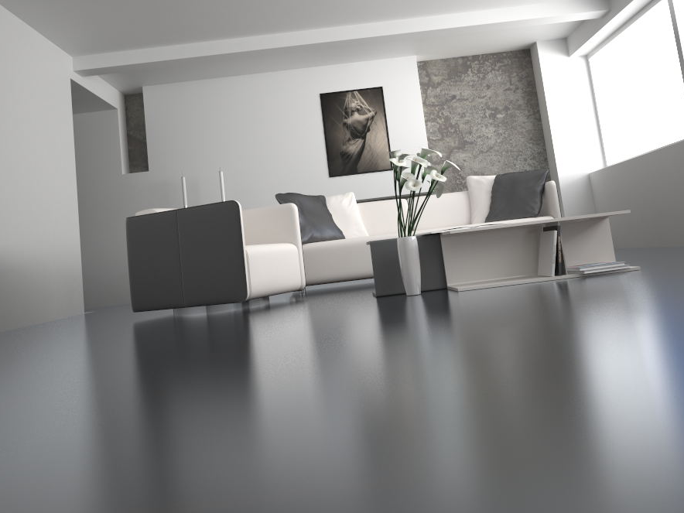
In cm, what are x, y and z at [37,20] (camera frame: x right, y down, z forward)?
(-257, -198, 551)

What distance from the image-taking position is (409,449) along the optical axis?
0.88 meters

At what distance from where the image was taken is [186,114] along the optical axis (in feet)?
25.8

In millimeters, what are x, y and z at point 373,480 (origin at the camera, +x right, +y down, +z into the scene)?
(34, 241, 787)

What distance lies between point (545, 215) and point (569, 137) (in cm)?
256

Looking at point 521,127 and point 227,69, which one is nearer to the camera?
point 227,69

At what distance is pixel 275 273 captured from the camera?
14.5ft

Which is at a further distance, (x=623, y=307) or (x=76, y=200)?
(x=76, y=200)

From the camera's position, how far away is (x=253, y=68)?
25.0 feet

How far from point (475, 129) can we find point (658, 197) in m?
2.48

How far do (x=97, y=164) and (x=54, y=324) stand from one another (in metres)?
3.27

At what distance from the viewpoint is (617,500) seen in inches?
25.7

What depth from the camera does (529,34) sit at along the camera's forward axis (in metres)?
7.51

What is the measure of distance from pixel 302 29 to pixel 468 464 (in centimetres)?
620

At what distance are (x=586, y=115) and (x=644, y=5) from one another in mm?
1773

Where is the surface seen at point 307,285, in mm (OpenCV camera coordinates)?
(-269, 216, 5403)

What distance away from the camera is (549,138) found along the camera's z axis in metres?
7.91

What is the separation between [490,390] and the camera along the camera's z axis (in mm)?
1165

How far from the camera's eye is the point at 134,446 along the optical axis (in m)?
1.07

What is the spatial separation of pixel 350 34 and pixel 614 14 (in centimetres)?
260

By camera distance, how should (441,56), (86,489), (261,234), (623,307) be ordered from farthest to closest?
(441,56)
(261,234)
(623,307)
(86,489)

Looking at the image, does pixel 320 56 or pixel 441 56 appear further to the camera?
pixel 441 56

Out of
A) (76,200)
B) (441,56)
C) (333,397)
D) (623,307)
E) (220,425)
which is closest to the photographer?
(220,425)
